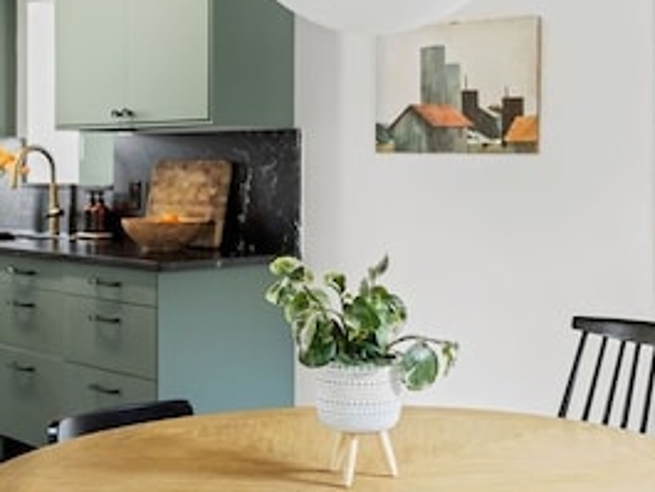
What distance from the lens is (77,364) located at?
4.48 metres

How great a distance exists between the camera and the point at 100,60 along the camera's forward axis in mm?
4818

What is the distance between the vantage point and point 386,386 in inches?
74.5

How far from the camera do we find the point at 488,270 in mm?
3794

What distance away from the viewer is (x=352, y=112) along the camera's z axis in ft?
13.9

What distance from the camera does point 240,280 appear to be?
4.36 meters

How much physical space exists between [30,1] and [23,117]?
593 millimetres

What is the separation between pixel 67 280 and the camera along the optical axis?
4510 mm

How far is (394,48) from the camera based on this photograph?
4.07 metres

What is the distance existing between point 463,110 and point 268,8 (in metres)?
0.97

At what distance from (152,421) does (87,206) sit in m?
3.27

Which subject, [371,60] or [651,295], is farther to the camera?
[371,60]

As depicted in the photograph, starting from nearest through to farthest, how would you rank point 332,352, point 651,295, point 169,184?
point 332,352, point 651,295, point 169,184

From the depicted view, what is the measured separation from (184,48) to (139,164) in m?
1.03

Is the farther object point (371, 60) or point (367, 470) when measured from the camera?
point (371, 60)

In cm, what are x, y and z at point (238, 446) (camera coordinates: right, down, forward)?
(-16, 35, 215)

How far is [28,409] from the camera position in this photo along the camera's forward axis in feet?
15.5

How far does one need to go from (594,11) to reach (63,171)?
122 inches

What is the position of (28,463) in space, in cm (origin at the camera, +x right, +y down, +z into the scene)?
(-49, 36, 203)

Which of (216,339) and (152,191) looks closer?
(216,339)

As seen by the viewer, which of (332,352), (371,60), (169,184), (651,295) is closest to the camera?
(332,352)

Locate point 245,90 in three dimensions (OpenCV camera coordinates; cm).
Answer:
(-30, -57, 434)

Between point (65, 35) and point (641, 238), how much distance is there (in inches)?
106
